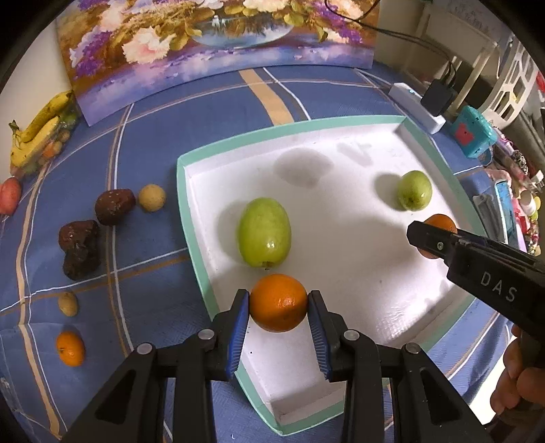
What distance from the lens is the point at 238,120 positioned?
20.8 centimetres

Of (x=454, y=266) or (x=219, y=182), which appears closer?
(x=454, y=266)

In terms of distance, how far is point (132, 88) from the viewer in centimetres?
21.5

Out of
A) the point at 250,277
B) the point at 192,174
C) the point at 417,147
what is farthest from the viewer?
the point at 417,147

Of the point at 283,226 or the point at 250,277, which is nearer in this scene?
the point at 283,226

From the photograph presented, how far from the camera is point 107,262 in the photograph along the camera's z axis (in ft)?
0.494

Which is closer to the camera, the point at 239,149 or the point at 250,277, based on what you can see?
the point at 250,277

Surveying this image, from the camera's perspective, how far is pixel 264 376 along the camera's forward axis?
13.0cm

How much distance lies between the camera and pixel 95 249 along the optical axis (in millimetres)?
151

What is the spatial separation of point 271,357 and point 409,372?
4.21 inches

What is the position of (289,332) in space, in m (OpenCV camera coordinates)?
(0.010, 0.068, 0.142)

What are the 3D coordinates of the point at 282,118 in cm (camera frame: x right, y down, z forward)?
(0.8, -13.9, 21.2)

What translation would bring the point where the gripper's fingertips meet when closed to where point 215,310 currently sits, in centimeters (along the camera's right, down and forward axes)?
(-3.8, 1.1, -0.6)

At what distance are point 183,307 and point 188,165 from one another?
121mm

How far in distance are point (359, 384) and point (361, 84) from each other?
0.423 metres

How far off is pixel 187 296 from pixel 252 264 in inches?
2.42

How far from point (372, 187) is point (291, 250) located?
0.357 ft

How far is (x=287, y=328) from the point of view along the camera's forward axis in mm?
110

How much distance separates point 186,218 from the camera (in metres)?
0.141

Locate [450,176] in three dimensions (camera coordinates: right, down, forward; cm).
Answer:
(21.8, -8.0, 18.5)

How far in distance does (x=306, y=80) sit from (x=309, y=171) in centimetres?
20.0

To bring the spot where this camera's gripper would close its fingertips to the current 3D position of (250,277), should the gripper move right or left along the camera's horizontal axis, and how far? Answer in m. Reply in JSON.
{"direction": "left", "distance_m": 0.018}

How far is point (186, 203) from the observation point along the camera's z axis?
14.7 centimetres

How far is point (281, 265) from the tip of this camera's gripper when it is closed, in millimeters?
33

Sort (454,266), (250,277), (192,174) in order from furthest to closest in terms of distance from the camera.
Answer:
1. (192,174)
2. (250,277)
3. (454,266)

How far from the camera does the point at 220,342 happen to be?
0.071m

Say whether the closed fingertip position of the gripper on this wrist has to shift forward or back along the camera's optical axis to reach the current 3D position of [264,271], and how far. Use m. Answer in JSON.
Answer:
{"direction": "forward", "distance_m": 0.026}
